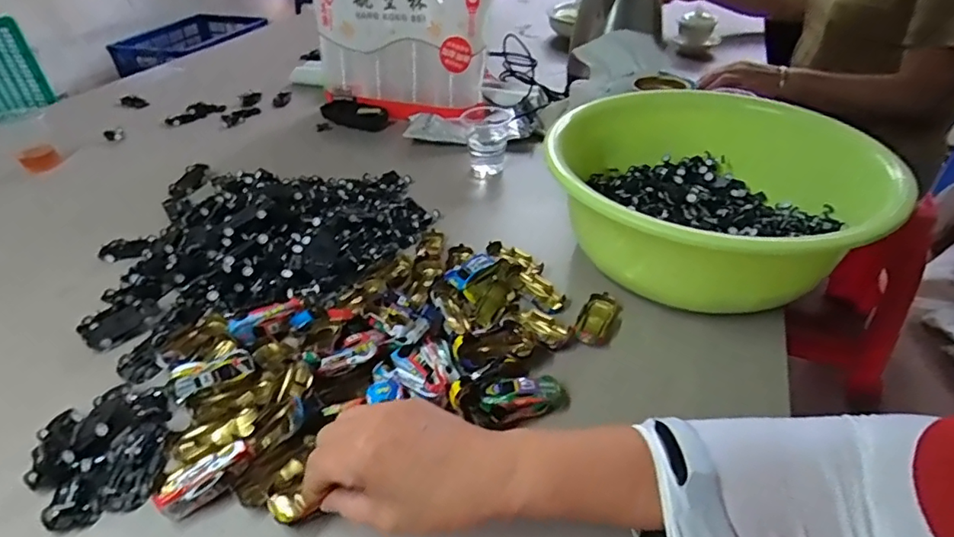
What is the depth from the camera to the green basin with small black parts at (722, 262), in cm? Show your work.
Edge pixels: (551, 173), (913, 175)
Physical size across the view ≈ 36.2 cm
Size in the image = sqrt((913 - 551)^2 + (175 - 173)^2) = 362 px
Focal length ≈ 550 px
Depth = focal length * physical size / size in the image = 550 * 36.2 / 362 = 55.0 cm
